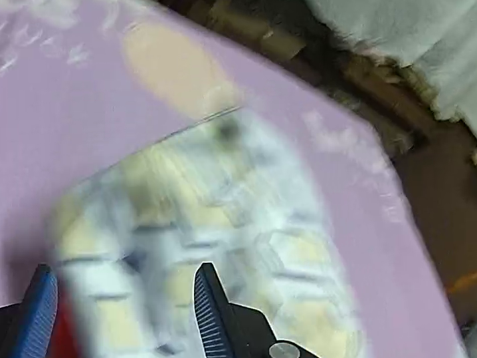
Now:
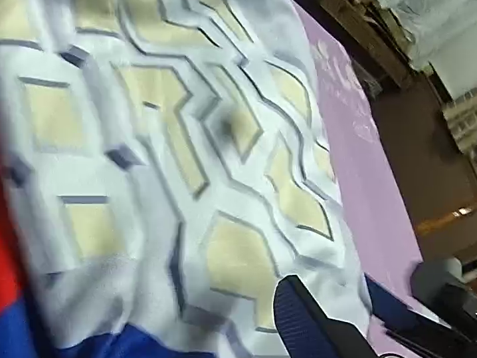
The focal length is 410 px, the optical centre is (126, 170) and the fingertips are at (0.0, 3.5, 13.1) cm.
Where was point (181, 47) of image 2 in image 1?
[215, 231]
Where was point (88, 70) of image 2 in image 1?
[143, 275]
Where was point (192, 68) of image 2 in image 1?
[225, 255]
